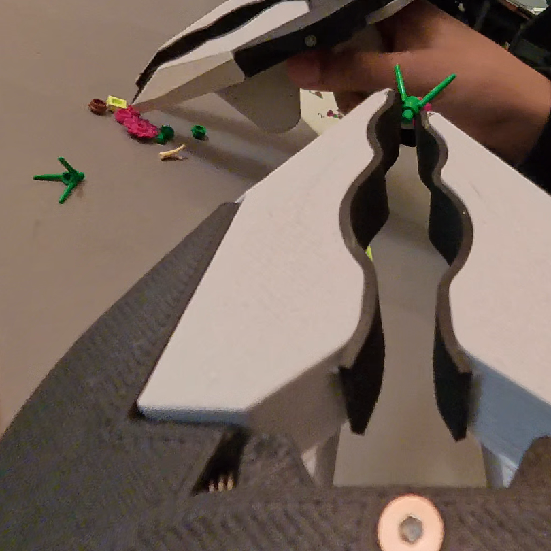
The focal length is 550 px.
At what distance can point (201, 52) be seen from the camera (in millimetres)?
260

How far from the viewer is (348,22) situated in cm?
22.6

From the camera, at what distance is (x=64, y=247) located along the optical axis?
22.1 centimetres

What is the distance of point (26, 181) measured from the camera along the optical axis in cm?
23.5

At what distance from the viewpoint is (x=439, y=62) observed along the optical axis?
249 mm

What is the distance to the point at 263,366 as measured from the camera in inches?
2.98

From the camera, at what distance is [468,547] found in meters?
0.053
